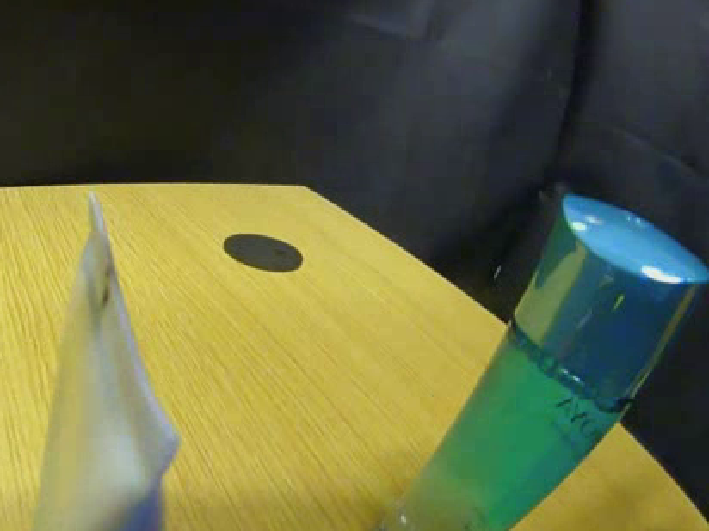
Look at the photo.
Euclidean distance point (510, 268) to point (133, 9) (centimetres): 54
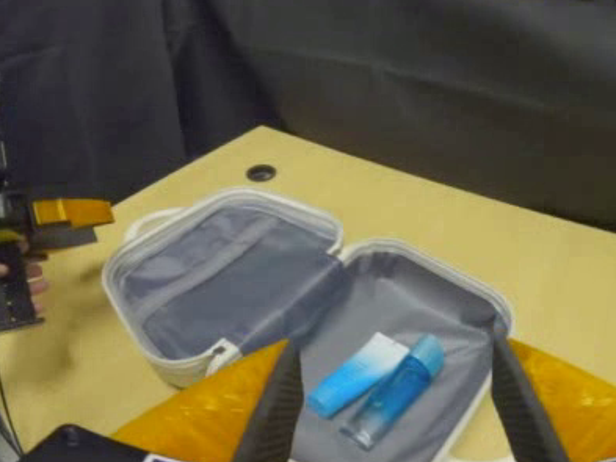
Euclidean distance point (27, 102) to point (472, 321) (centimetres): 95
